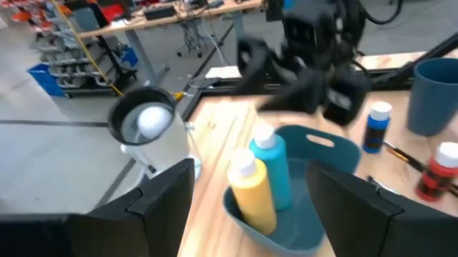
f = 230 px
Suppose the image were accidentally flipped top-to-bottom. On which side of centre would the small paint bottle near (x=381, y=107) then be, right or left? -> right
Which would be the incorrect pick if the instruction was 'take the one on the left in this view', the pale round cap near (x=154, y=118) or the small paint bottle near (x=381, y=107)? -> the small paint bottle
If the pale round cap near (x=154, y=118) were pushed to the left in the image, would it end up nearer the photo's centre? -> no
